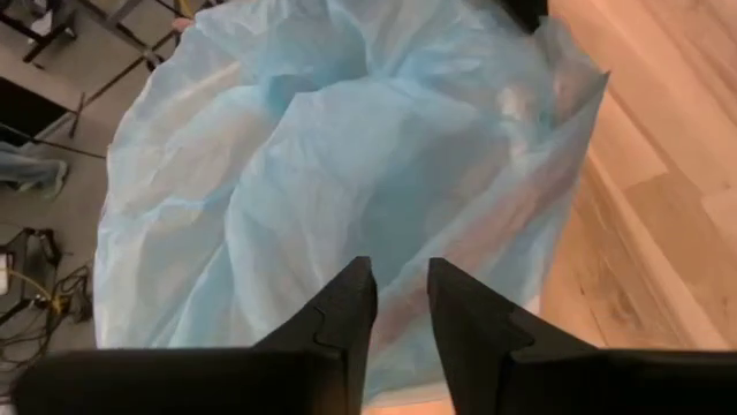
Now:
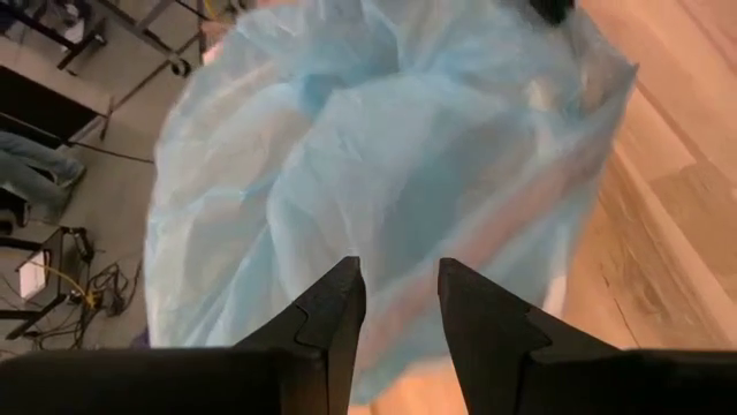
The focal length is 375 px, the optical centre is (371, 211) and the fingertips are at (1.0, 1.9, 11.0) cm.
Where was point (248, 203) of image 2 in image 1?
[206, 214]
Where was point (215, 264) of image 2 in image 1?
[171, 279]
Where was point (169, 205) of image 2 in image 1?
[122, 215]
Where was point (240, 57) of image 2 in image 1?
[201, 56]
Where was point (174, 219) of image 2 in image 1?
[127, 230]
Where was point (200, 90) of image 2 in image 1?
[159, 92]
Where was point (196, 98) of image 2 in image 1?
[154, 100]
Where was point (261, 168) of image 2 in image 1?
[222, 177]
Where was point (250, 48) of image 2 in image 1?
[212, 48]
